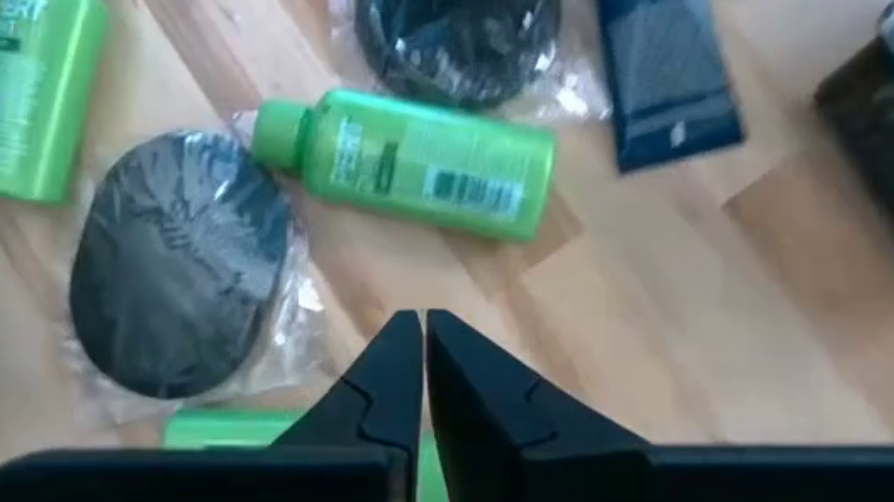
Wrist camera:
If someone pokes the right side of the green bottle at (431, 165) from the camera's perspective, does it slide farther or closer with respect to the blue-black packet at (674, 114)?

farther

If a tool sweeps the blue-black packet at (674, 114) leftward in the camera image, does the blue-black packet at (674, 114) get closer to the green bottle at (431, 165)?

yes

